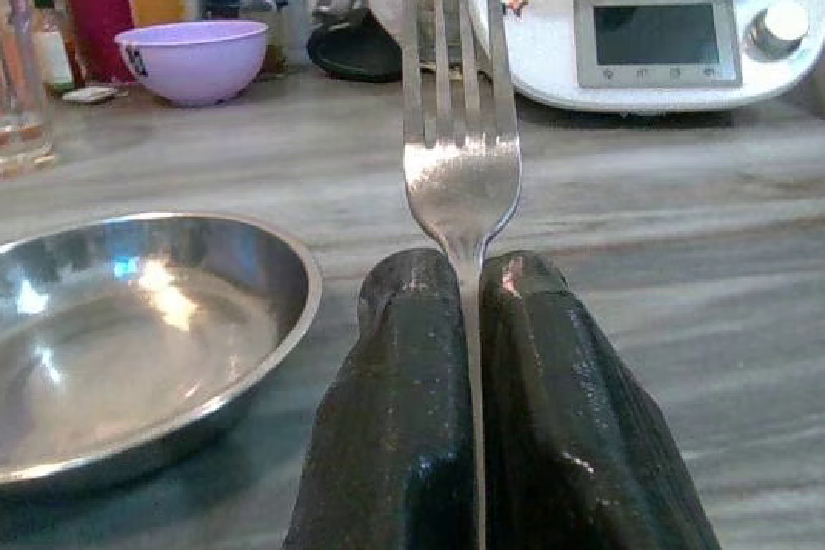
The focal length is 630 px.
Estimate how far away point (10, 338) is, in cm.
23.8
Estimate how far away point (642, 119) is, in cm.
49.0
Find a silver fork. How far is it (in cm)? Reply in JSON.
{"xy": [462, 177], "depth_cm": 11.8}
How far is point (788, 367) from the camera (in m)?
0.222
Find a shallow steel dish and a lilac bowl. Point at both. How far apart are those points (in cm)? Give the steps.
Shallow steel dish: at (76, 356), depth ≈ 23.6 cm
Lilac bowl: at (202, 62), depth ≈ 54.6 cm
Gap in the image plane ≈ 20.9 cm
Depth gap = 54.6 − 23.6 = 31.0 cm
Distance = √(gap in the image plane² + depth gap²) = √(20.9² + 31.0²) = 37.4 cm
